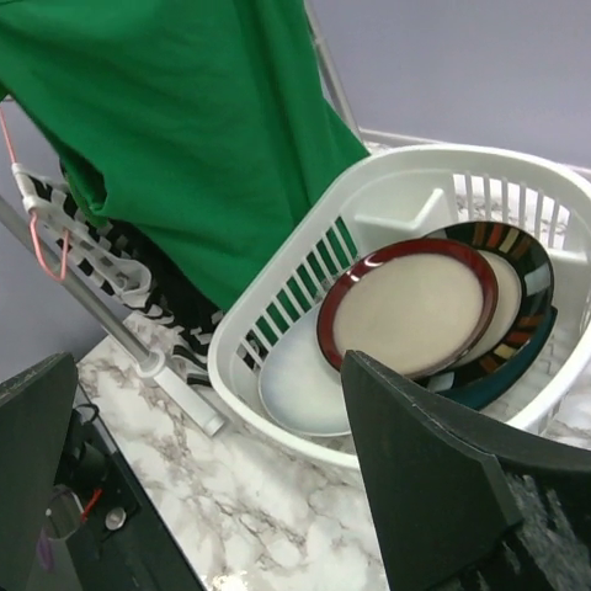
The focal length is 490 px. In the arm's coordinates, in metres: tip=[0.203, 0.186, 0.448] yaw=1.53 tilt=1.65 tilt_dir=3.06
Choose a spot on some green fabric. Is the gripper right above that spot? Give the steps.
Green fabric: pixel (191, 99)
Where the gripper would land: below the image
Error right in the image ≈ -0.048 m
Error up in the image ≈ 0.349 m
Image right, in the arm's axes = (cos(yaw), sin(yaw)) = (cos(1.53), sin(1.53)) = (0.041, 0.999)
Image up, in the arm's axes = (-sin(yaw), cos(yaw)) = (-0.999, 0.041)
Move = error right * image right + error up * image up = -0.048 * (0.041, 0.999) + 0.349 * (-0.999, 0.041) = (-0.351, -0.034) m
New position = tip + move = (0.203, 0.186) + (-0.351, -0.034) = (-0.148, 0.152) m
Distance to move = sqrt((-0.351)^2 + (-0.034)^2) = 0.353 m
Lined up (within 0.02 m)? 0.353 >= 0.02, so no
